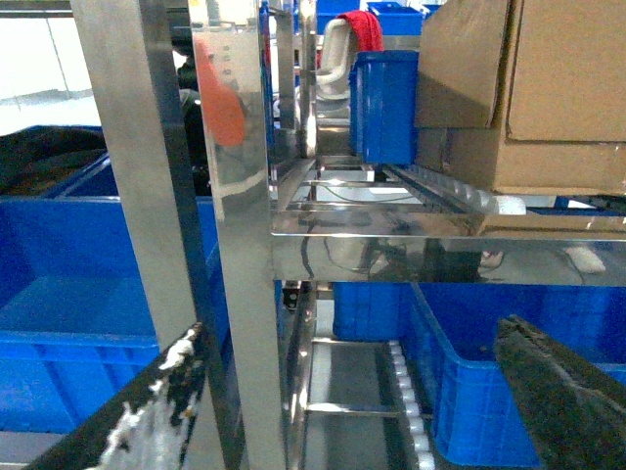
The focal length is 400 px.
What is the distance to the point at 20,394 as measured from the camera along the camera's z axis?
16.75 inches

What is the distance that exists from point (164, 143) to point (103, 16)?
2.74 inches

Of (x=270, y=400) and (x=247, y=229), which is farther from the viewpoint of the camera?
(x=270, y=400)

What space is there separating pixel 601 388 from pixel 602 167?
327 mm

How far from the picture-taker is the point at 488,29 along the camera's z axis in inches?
13.21

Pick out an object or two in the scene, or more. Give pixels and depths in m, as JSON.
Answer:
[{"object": "box", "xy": [548, 87], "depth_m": 0.307}, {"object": "shelf post", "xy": [245, 245], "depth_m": 0.264}]

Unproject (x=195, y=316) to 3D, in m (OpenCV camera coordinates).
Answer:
(-0.097, 0.056, 0.300)

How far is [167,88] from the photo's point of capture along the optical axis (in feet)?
0.78

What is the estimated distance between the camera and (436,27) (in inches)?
19.82

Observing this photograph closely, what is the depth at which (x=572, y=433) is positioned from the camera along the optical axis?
76 millimetres

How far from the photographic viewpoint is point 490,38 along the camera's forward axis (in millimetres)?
330

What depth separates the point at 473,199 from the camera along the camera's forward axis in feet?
1.23

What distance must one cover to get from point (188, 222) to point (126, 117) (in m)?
0.08

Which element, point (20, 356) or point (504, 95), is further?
point (20, 356)

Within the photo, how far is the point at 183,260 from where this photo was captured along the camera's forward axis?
27.7cm

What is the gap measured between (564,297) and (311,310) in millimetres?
555

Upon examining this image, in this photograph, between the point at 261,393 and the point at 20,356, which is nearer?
the point at 261,393

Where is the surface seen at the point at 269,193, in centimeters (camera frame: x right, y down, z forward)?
(-3.4, -3.1, 24.8)
